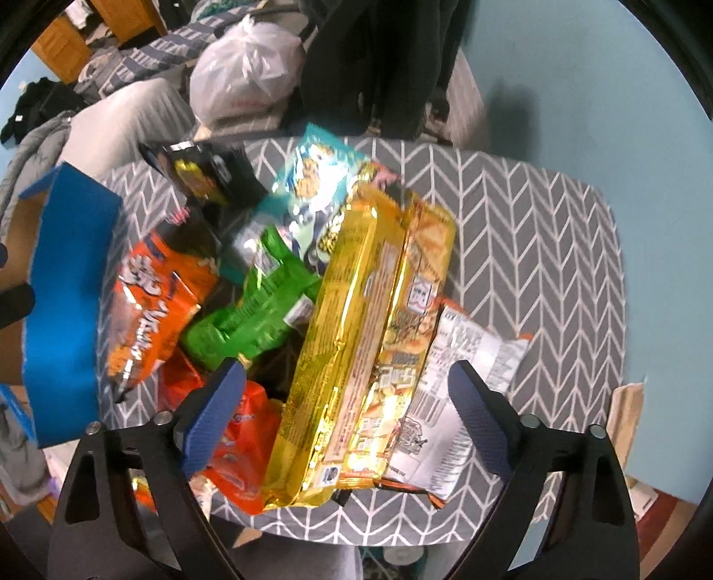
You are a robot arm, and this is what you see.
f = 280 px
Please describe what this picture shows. The picture shows a pile of colourful packaged snacks on a grey and white patterned surface, viewed from above between the two jaws of a gripper, with a blue box to the left.
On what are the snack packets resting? The snack packets are resting on a surface covered with a grey and white patterned cloth.
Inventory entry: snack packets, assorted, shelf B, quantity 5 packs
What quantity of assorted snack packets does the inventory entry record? 5 packs
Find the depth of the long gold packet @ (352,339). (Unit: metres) The camera sees the long gold packet @ (352,339) at a depth of 0.141 meters.
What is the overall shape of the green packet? Irregular and elongated
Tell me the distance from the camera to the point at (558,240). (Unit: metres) The camera sees the point at (558,240) at a depth of 0.201 meters.
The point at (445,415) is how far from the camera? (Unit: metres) The distance between the camera and the point at (445,415) comes out to 0.154 meters.
